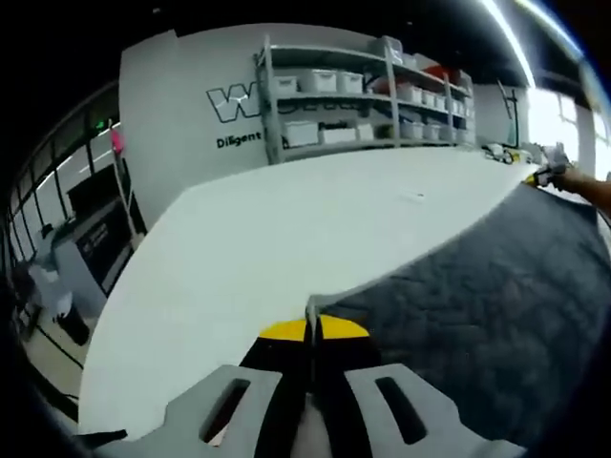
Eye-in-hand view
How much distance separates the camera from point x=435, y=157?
66.7 cm
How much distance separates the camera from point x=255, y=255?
20.6 cm
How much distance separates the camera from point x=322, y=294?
14.4 cm
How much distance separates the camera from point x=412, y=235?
20.0 cm
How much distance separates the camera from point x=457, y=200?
26.9 cm
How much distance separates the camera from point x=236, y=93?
186.8 cm
